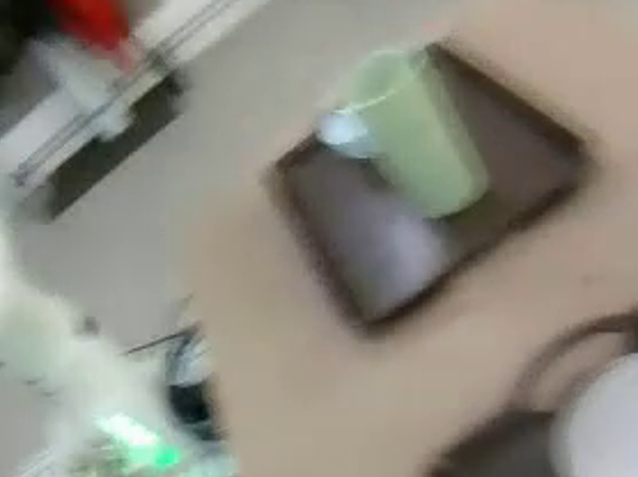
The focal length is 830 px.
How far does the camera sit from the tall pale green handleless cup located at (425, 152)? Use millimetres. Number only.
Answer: 741
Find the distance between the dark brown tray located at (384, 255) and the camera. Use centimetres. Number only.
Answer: 83.1
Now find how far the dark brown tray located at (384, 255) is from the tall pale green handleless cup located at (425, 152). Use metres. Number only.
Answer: 0.127
